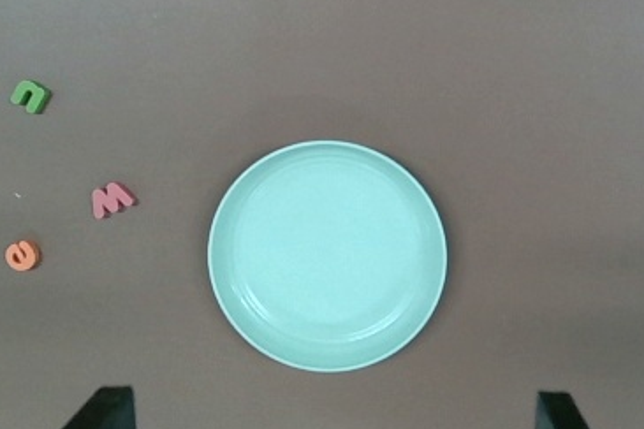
Q1. the mint-green plate at [329, 254], width
I need it in millimetres. Number only.
A1. 198

